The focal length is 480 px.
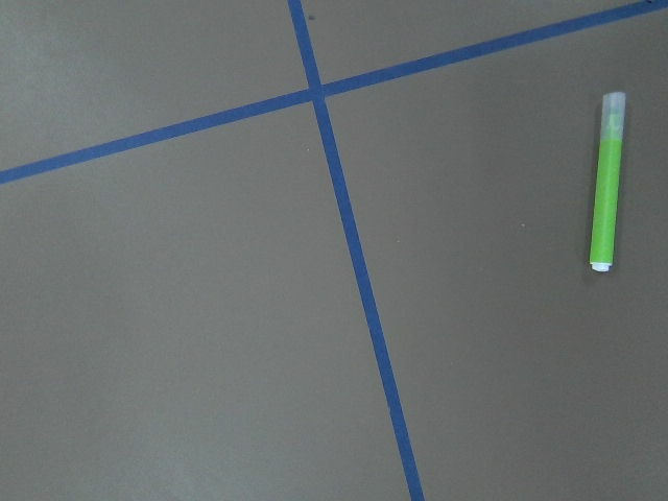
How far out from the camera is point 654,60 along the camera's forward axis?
0.380 m

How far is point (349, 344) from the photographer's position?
39.1cm

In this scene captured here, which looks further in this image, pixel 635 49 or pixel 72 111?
pixel 72 111

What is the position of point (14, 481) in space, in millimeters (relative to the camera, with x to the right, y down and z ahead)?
(-270, 194, 406)

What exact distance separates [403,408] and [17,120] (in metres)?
0.402

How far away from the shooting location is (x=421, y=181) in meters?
0.390

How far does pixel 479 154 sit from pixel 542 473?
0.842 ft

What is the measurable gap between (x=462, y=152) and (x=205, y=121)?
21.1 cm

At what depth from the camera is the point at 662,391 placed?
0.377 m

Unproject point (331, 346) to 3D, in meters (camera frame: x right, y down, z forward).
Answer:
(-0.002, 0.076, 0.392)

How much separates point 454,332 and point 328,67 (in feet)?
0.779

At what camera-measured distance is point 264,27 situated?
1.306 feet

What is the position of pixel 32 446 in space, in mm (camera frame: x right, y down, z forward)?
(-253, 163, 405)

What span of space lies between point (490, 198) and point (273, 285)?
0.613 feet

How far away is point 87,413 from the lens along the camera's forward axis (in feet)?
1.321

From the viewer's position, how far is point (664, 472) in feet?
1.233

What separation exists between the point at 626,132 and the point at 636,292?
127mm

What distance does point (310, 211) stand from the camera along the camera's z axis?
15.52 inches

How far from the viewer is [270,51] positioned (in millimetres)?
397
